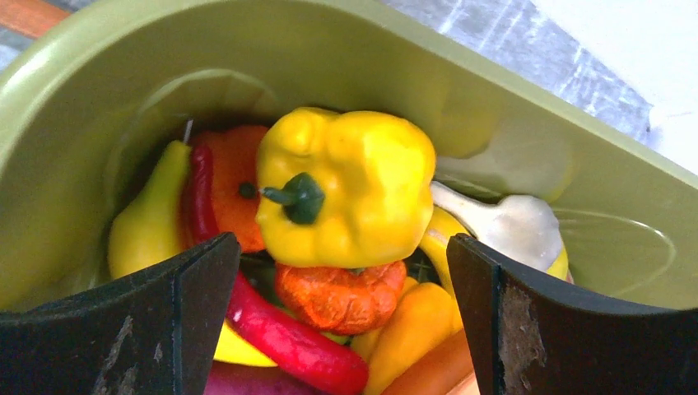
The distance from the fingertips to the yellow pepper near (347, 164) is 35 millimetres.
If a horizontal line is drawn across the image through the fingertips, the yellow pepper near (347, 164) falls above it.
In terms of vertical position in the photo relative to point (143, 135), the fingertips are further down.
